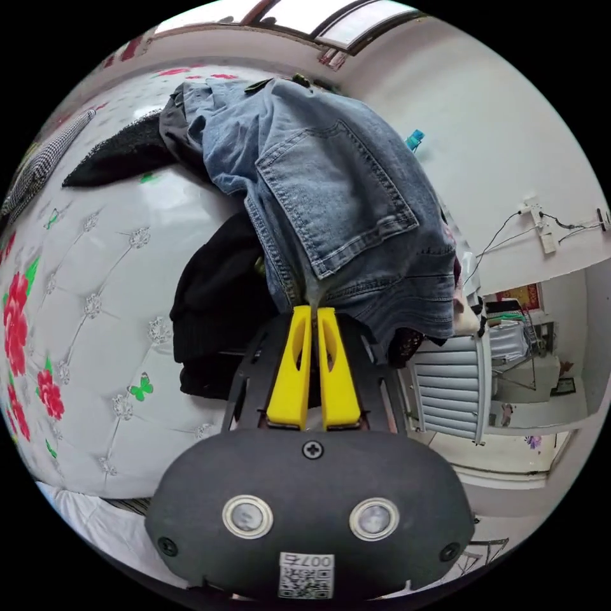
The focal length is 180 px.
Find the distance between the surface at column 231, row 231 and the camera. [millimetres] About 196 millimetres from the camera.
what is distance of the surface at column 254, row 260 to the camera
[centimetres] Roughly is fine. About 19 centimetres.
